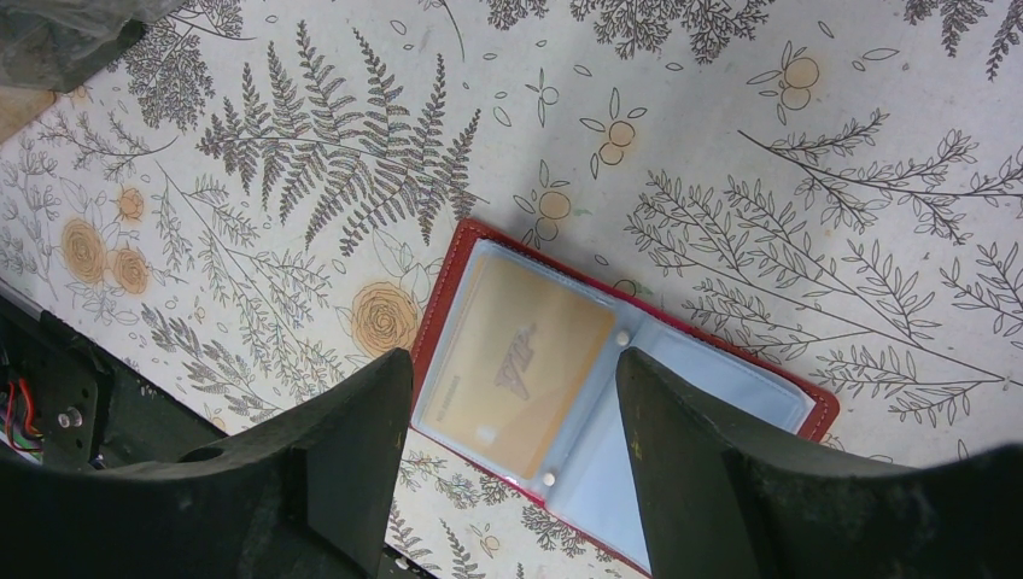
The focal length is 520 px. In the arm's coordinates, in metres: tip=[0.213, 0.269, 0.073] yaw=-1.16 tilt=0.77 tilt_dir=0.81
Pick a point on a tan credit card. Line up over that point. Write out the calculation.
Tan credit card: at (531, 334)
Going straight down, the gripper lands at: (569, 317)
Gap right in the picture ≈ -0.015 m
Gap up in the picture ≈ -0.008 m
Picture right, in the arm's axes = (cos(yaw), sin(yaw)) = (cos(-1.16), sin(-1.16)) = (0.399, -0.917)
Picture up, in the arm's axes = (-sin(yaw), cos(yaw)) = (0.917, 0.399)
Move = gap right * picture right + gap up * picture up = -0.015 * (0.399, -0.917) + (-0.008) * (0.917, 0.399) = (-0.013, 0.011) m
Target = tip + move = (0.213, 0.269) + (-0.013, 0.011) = (0.200, 0.280) m
Distance to move = sqrt((-0.013)^2 + 0.011^2) = 0.017 m
Already lined up (within 0.02 m)? 0.017 < 0.02, so yes
